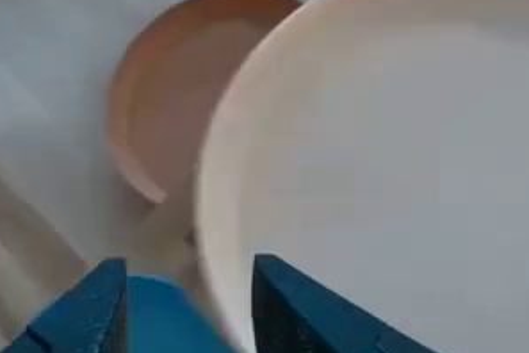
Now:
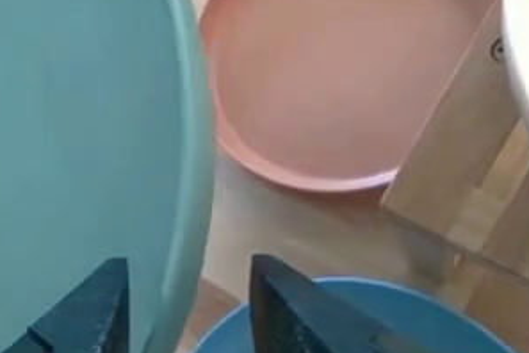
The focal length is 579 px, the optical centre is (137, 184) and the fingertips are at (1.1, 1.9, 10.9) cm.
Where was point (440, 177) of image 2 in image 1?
[171, 222]
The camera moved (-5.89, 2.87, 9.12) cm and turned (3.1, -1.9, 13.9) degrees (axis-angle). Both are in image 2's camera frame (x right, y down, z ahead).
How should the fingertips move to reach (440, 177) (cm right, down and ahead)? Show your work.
Same point in image 1: (171, 222)
Lens distortion: small
With the camera's turn undone = (171, 222) rotated by (-3.1, 1.9, -13.9) degrees = (202, 242)
Parallax in x = 202 − 440 = -238 px
Pixels from centre = 202 − 137 = 65 px
Depth = (focal length × move right − pixels from centre × move ahead) / parallax = (579 × (-5.89) − 65 × 9.12) / (-238) = (-3410.31 − 592.8) / (-238) = -4003.11 / (-238) = 16.8 cm
Right of the camera = (x − centre x) × depth / focal length = (440 − 137) × 16.8 / 579 = 8.8 cm
Down from the camera = (y − centre y) × depth / focal length = (177 − 184) × 16.8 / 579 = -0.2 cm
From the fingertips = (right, down, depth) − fingertips = (8.8, -0.2, 16.8) − (1.1, 1.9, 10.9) = (7.7, -2.1, 5.9) cm
Is that point where the fingertips would close? no
